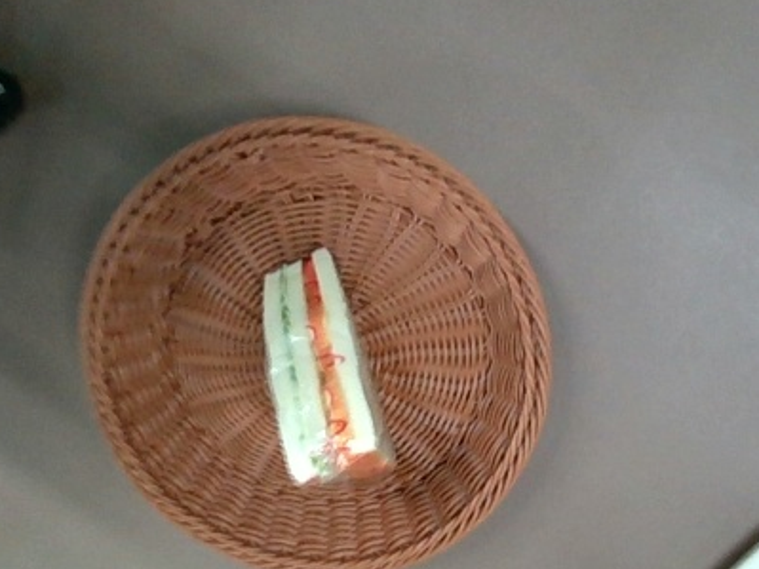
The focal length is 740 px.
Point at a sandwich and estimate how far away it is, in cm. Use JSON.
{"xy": [324, 368], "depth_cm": 43.6}
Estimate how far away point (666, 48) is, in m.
0.445
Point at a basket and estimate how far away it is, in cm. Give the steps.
Position in the image: (465, 225)
Edges: (82, 347), (550, 347)
Span in pixels = 550 − 82 = 468 px
Actual span ≈ 29.1 cm
Depth = focal length × actual span / span in pixels = 740 × 29.1 / 468 = 46.0 cm
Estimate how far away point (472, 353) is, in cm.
48.8
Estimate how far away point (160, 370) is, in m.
0.500
